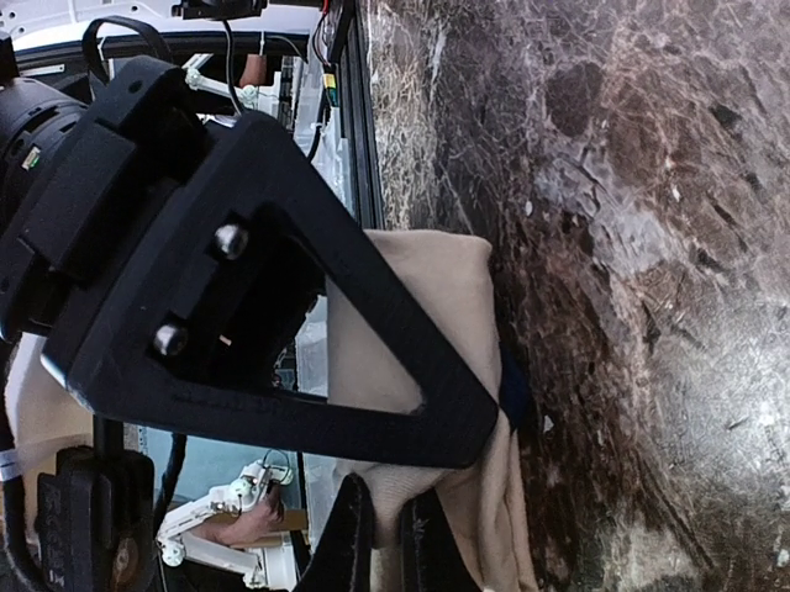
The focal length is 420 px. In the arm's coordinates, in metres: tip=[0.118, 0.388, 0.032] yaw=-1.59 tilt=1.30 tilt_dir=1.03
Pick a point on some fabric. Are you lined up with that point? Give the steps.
Fabric: at (442, 268)
Where the gripper would land if lowered vertically: (491, 491)
Offset right in the image ≈ 0.008 m, after correcting for the viewing angle (in raw pixels, the point is left of the landing spot)
Offset up in the image ≈ 0.058 m
Image right, in the arm's axes = (cos(yaw), sin(yaw)) = (cos(-1.59), sin(-1.59)) = (-0.019, -1.000)
Image up, in the arm's axes = (-sin(yaw), cos(yaw)) = (1.000, -0.019)
Move = offset right × image right + offset up × image up = 0.008 × (-0.019, -1.000) + 0.058 × (1.000, -0.019) = (0.058, -0.009) m
New position = tip + move = (0.118, 0.388) + (0.058, -0.009) = (0.176, 0.379) m
Distance to move = √(0.058² + (-0.009)²) = 0.059 m
Lined up (within 0.02 m)? 0.059 ≥ 0.02, so no
